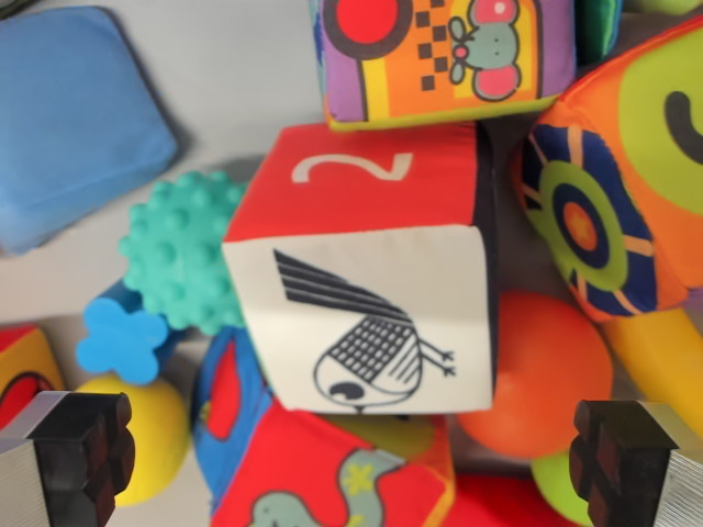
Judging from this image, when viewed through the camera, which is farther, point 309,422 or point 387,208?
point 309,422

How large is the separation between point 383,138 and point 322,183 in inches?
1.33

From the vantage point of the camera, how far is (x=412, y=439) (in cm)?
22.3

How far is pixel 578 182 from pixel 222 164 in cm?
15.8

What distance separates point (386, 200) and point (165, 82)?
0.142 metres

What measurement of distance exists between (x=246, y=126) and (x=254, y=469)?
149 millimetres

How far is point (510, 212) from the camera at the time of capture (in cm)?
26.1

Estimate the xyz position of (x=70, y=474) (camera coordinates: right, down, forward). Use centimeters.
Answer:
(-4.7, 3.4, 9.2)

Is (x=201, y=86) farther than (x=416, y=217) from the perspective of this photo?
Yes

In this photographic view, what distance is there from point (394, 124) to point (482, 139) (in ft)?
0.123

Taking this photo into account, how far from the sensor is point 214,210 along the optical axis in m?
0.215

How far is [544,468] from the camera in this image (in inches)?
10.07

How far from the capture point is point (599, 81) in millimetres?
173

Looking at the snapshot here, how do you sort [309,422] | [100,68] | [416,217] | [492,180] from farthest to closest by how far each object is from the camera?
[100,68] > [309,422] > [492,180] > [416,217]

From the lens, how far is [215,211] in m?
0.215

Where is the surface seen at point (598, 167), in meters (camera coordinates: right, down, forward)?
(0.075, -0.031, 0.176)

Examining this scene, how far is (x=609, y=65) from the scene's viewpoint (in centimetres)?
17.5

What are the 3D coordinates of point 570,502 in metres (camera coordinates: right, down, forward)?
(0.094, 0.105, 0.249)

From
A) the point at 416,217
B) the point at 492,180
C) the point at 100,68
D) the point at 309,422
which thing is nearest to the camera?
the point at 416,217

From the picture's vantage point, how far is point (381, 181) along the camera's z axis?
17.7 centimetres

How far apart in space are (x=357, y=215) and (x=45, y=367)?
20.3cm

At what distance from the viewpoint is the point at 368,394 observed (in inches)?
7.57

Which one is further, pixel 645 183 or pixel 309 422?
pixel 309 422
